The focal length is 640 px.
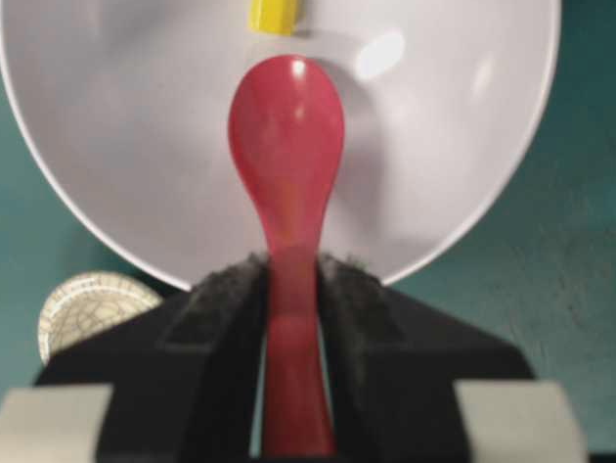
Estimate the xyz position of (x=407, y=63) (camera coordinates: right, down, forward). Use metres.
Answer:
(0.033, -0.056, 0.214)

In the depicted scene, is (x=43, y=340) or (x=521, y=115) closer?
(x=521, y=115)

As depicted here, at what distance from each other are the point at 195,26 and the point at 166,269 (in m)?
0.085

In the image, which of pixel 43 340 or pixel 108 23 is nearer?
pixel 108 23

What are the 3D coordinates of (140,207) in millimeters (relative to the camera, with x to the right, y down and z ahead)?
(-54, -8, 203)

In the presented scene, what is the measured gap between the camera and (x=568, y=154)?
23.3 centimetres

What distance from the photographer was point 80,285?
241 mm

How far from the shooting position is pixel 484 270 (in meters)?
0.250

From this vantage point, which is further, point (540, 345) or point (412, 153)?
point (540, 345)

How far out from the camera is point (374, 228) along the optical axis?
202 millimetres

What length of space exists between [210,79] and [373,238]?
8.2 cm

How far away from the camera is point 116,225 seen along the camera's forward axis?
19.4 centimetres

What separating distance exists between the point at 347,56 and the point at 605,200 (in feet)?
0.360

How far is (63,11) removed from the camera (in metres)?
0.188

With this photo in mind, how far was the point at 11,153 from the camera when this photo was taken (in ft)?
0.835

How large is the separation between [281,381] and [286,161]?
65 millimetres

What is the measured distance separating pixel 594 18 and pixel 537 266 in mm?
92

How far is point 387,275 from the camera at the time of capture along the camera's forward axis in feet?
0.608

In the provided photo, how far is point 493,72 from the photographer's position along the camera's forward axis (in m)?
0.181

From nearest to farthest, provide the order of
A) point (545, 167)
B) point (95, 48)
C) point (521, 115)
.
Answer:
point (521, 115) < point (95, 48) < point (545, 167)

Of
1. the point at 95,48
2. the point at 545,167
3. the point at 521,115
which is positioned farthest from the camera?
the point at 545,167

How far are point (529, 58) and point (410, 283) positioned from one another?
4.41 inches

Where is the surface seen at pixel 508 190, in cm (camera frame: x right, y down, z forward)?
(7.6, -1.5, 24.0)
